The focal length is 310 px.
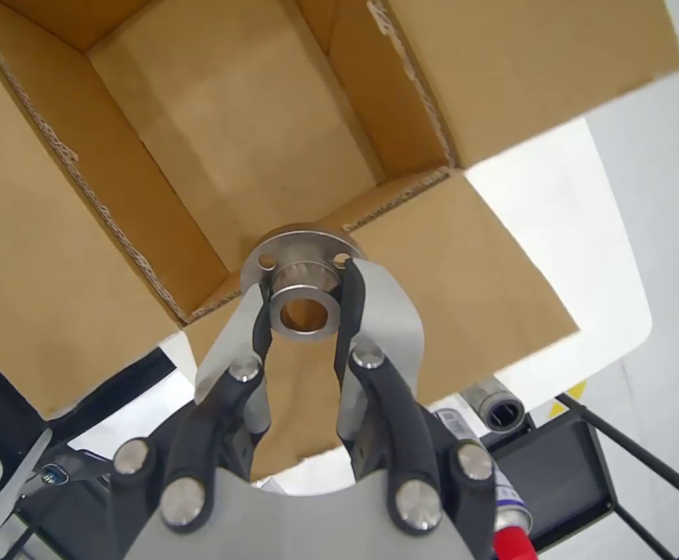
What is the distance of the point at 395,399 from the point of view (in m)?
0.079

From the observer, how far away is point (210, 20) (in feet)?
0.999

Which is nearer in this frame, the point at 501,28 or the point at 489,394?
the point at 501,28

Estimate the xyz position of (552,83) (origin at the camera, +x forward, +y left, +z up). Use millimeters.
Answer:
(178, -121, 112)

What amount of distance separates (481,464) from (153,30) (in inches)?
17.53

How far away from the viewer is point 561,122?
18.5 centimetres

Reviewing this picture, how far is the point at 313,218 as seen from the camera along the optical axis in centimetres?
36.7

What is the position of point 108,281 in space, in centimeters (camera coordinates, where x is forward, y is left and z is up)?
(20.4, 16.5, -0.1)

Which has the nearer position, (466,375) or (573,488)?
(466,375)

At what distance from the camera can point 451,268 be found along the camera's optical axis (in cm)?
20.2

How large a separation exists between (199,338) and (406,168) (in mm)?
239

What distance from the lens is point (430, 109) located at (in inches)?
8.27

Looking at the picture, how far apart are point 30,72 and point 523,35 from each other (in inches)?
12.99

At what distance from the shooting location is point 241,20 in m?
0.308

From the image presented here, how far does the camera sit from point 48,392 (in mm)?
196

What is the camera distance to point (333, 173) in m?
0.357

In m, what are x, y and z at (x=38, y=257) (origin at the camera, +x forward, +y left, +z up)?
(0.187, 0.206, 0.016)

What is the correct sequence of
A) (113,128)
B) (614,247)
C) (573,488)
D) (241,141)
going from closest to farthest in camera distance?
1. (113,128)
2. (241,141)
3. (614,247)
4. (573,488)

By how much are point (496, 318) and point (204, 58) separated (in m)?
0.371

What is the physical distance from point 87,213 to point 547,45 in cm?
30.2

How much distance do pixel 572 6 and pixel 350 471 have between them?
55.2cm

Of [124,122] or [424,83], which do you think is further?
[124,122]

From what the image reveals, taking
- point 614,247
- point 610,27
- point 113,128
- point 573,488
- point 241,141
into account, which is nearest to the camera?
point 610,27
